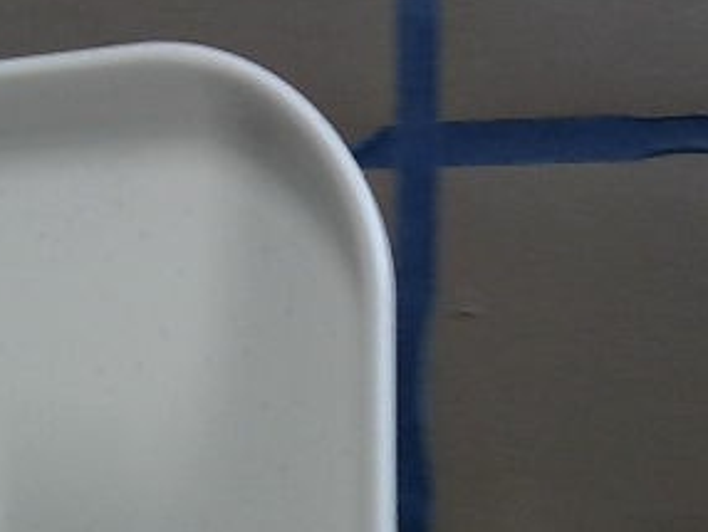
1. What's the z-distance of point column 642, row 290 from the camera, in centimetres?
Around 25.7 cm.
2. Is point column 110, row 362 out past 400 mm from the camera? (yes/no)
no
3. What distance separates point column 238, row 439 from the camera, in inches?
Approximately 8.5 in.
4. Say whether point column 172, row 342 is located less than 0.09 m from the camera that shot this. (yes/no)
no
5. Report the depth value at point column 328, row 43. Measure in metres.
Estimated at 0.278 m.
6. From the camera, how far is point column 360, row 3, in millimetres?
Close to 277 mm.
